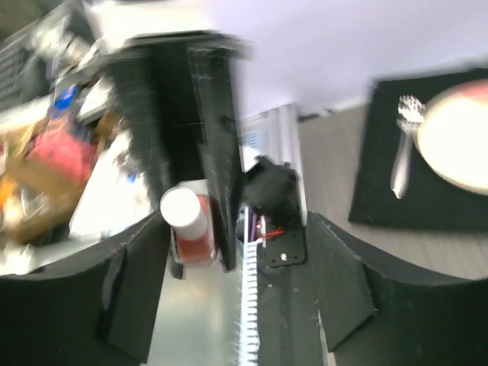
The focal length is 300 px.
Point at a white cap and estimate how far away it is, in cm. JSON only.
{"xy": [181, 211], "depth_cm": 12.3}
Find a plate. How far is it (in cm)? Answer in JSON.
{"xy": [451, 139], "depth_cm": 47.7}
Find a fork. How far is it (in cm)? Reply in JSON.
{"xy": [410, 108], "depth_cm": 54.6}
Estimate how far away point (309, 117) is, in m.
0.676
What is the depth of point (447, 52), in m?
0.603
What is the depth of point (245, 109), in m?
0.750
